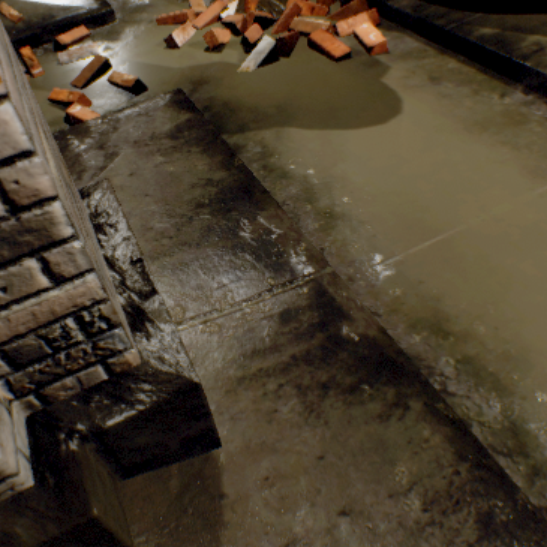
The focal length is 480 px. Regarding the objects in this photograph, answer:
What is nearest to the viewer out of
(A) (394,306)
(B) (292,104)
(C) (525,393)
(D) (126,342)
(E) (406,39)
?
(D) (126,342)

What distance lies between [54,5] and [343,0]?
254 centimetres

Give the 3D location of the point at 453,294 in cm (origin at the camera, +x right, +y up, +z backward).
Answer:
(66, -6, -196)

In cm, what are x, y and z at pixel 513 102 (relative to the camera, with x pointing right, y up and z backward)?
(127, 94, -270)

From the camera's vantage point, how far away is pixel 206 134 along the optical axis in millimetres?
2489

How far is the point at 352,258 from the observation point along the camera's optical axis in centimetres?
208

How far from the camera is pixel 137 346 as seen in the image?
3.87 ft

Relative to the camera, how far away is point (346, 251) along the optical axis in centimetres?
211

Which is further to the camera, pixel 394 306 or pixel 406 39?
pixel 406 39

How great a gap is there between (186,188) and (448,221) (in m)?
1.17

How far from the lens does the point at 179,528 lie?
1.25 metres

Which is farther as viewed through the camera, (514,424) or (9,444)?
(514,424)

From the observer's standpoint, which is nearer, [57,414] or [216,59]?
[57,414]

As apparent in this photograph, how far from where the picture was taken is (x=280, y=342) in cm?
168

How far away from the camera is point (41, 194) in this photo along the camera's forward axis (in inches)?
27.8

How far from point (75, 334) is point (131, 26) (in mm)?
3668

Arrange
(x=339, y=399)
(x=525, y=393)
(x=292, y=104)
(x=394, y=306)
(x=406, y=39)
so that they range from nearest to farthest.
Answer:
(x=339, y=399) → (x=525, y=393) → (x=394, y=306) → (x=292, y=104) → (x=406, y=39)

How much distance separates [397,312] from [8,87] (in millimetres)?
1598

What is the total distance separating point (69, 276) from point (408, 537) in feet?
3.49

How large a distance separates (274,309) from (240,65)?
213 cm

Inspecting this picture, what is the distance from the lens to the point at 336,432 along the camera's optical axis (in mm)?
1501

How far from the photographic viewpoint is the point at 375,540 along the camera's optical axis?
1.33 metres

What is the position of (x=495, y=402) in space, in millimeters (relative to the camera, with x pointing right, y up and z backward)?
(681, -391, -1702)
